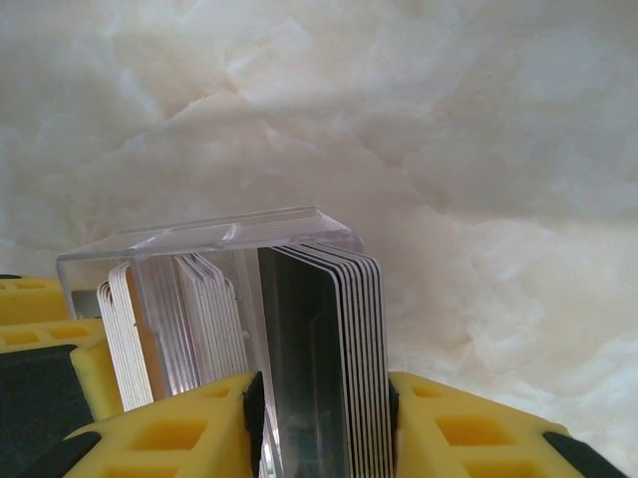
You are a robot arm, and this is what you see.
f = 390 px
Seen from the camera, of the surface at (x=624, y=315) and the surface at (x=354, y=350) the further one is the surface at (x=624, y=315).
The surface at (x=475, y=203) lies at a distance from the surface at (x=300, y=450) of about 10 cm.
The depth of the surface at (x=300, y=450) is 10 cm.
The distance from the camera to the surface at (x=141, y=186) is 16 cm.
Of the surface at (x=560, y=349) and the surface at (x=30, y=104), the more distant from the viewpoint is the surface at (x=30, y=104).
As far as I can tell, the surface at (x=475, y=203) is 14 cm from the camera.
